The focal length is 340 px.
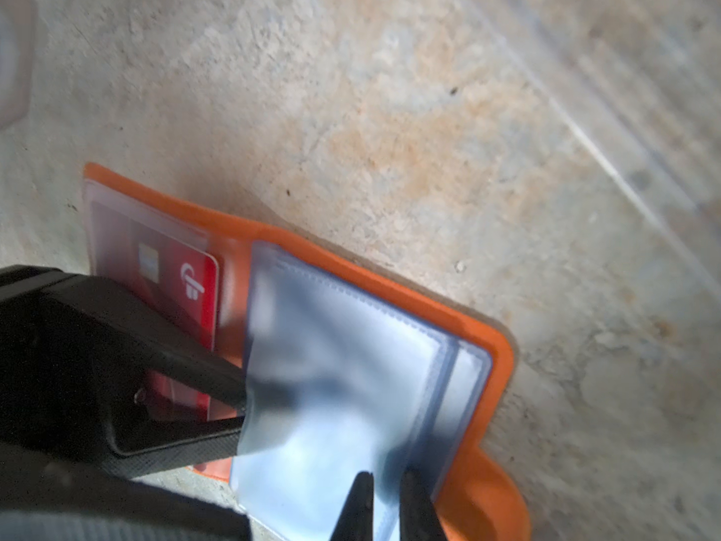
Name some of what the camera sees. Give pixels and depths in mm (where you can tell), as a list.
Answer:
- seated red card (198, 286): 104 mm
- clear sleeve leaf (333, 370)
- marble table (385, 106): 82 mm

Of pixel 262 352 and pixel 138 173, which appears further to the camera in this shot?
pixel 138 173

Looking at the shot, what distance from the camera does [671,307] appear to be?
0.190ft

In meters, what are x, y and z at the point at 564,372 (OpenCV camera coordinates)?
(0.045, 0.021, 0.069)

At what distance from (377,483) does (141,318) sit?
86mm

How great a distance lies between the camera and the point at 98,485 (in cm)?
6.1

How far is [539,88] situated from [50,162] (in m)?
0.217

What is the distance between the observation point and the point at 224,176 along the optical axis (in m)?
0.115

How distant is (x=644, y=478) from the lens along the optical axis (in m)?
0.064

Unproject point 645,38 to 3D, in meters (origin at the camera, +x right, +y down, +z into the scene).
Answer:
(0.047, -0.035, 0.055)

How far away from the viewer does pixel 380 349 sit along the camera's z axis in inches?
3.39

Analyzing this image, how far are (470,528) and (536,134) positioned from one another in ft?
0.292

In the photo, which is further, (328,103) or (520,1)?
(328,103)

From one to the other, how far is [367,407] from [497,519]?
4.2 cm

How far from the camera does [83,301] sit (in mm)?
104

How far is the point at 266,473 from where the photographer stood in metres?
0.114

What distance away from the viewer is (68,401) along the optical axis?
0.109m

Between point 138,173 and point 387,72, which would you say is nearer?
point 387,72
